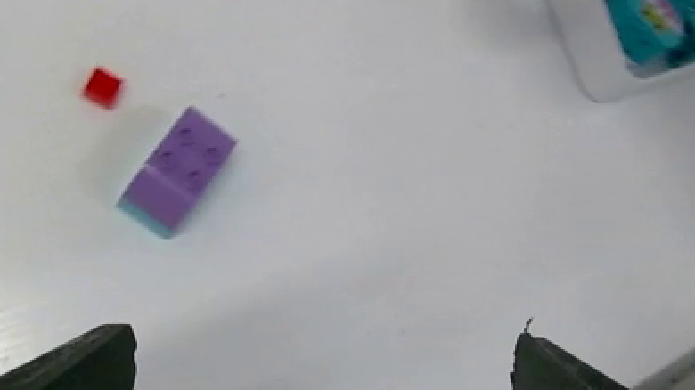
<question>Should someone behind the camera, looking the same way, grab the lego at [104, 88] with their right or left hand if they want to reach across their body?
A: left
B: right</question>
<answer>B</answer>
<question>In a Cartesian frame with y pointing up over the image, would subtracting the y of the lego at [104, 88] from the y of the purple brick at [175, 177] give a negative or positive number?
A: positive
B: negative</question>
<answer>B</answer>
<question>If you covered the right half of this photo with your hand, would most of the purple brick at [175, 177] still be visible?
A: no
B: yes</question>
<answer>B</answer>
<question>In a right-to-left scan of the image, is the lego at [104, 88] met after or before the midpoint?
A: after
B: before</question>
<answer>A</answer>
